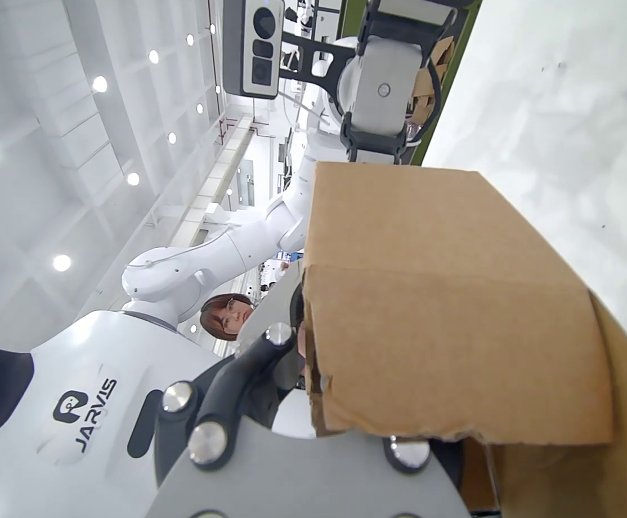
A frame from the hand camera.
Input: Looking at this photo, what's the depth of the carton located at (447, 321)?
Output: ~66 millimetres
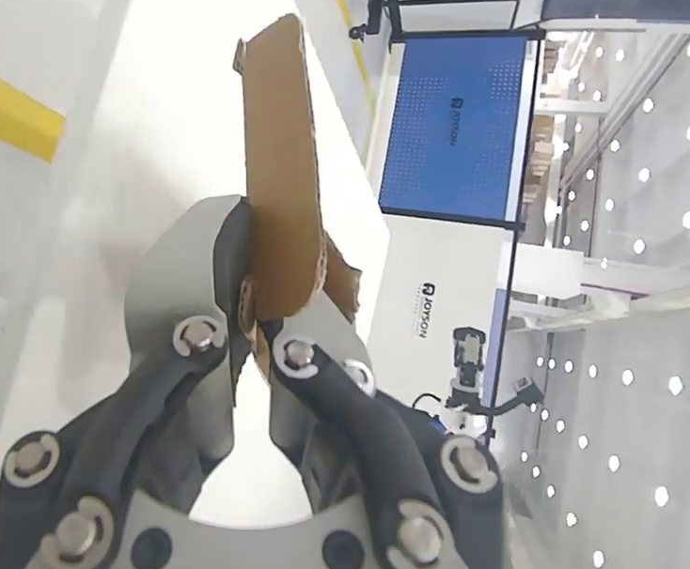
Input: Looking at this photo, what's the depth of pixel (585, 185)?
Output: ~5904 millimetres
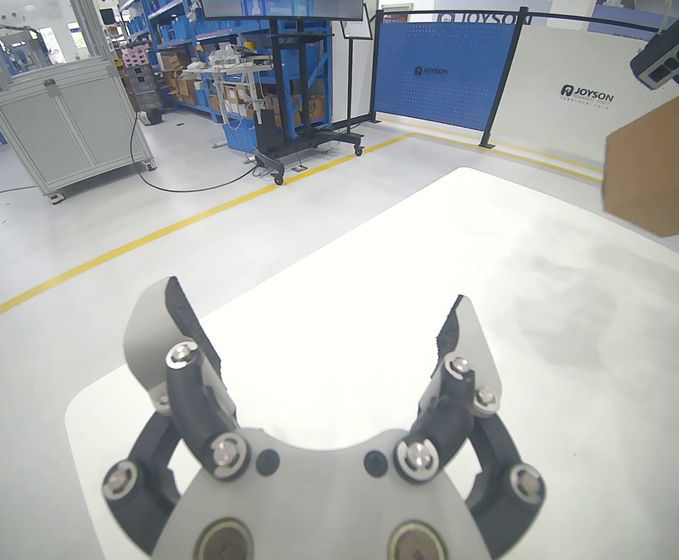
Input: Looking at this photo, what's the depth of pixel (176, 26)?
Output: ~3043 millimetres
